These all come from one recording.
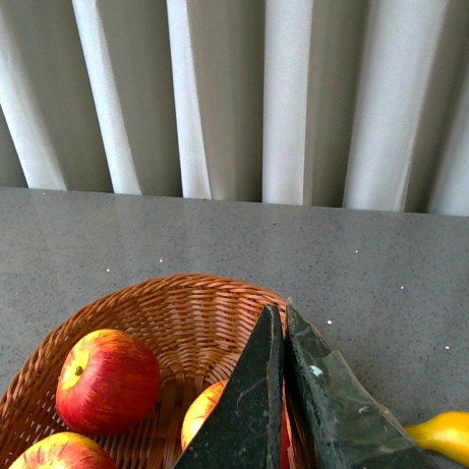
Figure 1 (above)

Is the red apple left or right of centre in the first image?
left

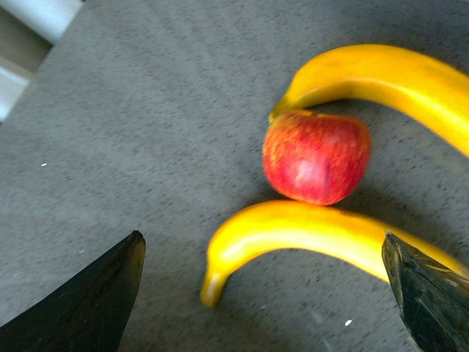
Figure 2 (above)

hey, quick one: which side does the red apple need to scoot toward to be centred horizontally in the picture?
left

